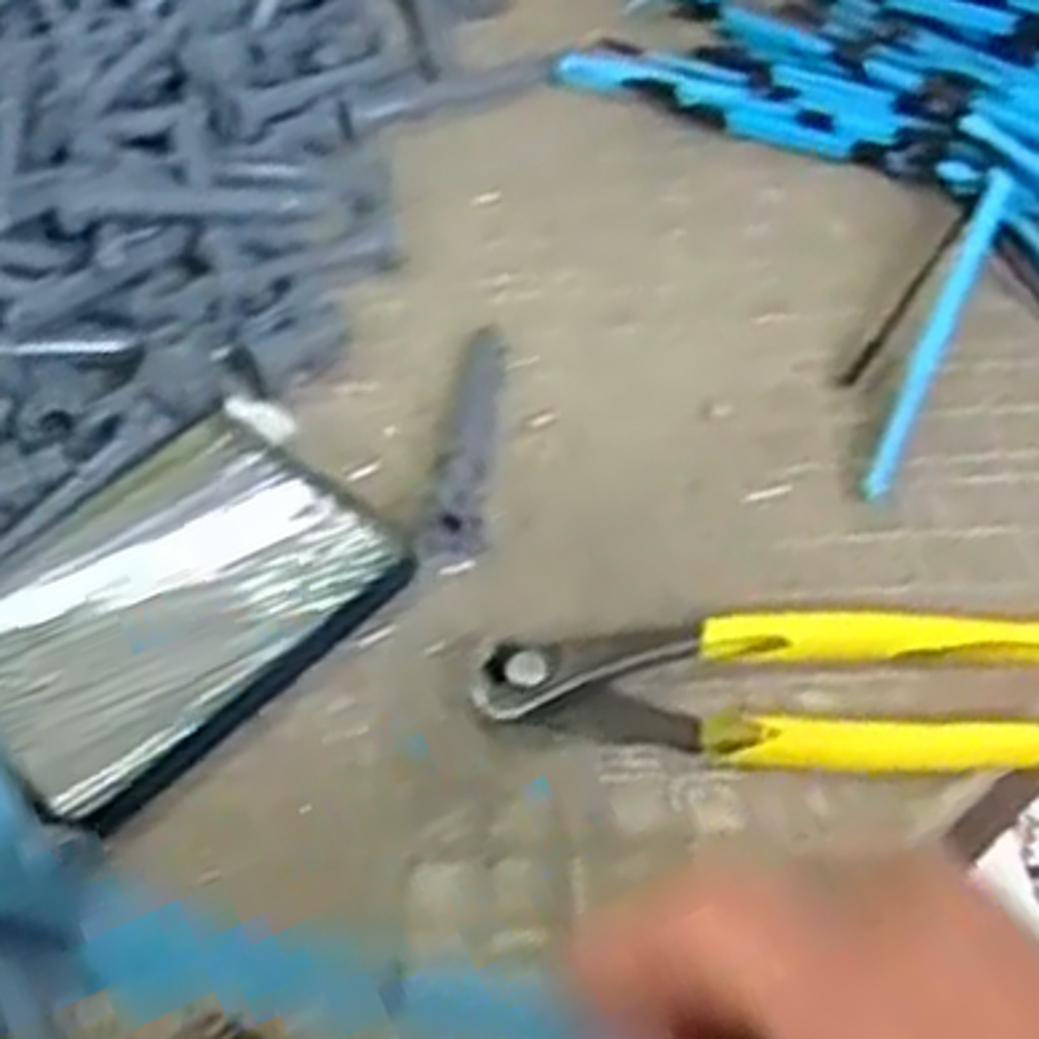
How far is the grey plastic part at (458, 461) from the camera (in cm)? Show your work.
Endpoints: (480, 326), (450, 567)
True span ≈ 7.5 cm
Span in the image = √((480 - 450)² + (567 - 326)²) = 243 px
Focal length ≈ 1780 px
Depth = focal length × true span / span in the image = 1780 × 7.5 / 243 = 54.9 cm
